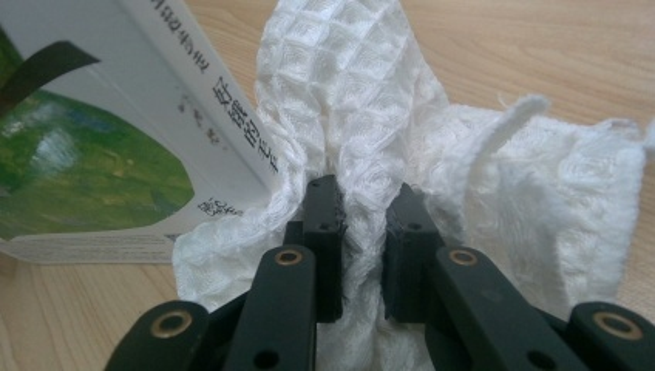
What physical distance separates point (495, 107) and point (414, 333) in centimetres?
9.7

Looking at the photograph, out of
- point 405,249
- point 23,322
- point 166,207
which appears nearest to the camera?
point 405,249

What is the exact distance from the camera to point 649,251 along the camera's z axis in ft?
0.298

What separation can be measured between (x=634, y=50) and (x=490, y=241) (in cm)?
10.5

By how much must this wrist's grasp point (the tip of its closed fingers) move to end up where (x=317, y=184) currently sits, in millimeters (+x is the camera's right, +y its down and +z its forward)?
(-11, -7, -17)

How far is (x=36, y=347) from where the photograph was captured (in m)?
0.155

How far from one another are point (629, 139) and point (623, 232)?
1.10 inches

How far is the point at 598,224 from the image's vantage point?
8.0 centimetres

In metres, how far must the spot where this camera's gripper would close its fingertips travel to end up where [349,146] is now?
0.025

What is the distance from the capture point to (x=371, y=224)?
0.085 meters

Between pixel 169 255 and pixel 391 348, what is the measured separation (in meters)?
0.110

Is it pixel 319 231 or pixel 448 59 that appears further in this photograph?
pixel 448 59

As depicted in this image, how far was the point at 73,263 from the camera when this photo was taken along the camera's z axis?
0.177m

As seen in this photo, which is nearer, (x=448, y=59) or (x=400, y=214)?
(x=400, y=214)

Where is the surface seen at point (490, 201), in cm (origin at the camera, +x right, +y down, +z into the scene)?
(4.4, 0.4, 8.9)

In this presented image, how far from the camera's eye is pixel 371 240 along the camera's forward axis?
8.3cm

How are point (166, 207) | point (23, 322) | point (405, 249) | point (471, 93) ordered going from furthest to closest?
point (23, 322) → point (471, 93) → point (166, 207) → point (405, 249)

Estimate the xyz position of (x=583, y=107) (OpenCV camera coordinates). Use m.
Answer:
(0.093, -0.028, 0.121)

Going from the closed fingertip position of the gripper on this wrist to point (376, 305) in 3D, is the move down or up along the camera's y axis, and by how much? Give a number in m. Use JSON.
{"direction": "down", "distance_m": 0.023}

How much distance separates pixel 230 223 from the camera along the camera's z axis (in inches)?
4.29

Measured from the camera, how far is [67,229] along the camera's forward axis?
0.140 metres

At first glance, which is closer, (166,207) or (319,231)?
(319,231)

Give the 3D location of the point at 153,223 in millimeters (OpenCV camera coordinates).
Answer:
(-58, 13, 112)

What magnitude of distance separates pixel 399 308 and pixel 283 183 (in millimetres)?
47

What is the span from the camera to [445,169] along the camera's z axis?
92 millimetres

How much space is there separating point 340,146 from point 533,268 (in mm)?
58

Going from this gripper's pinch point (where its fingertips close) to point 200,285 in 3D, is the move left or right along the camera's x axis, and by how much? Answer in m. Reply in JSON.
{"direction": "left", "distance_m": 0.050}
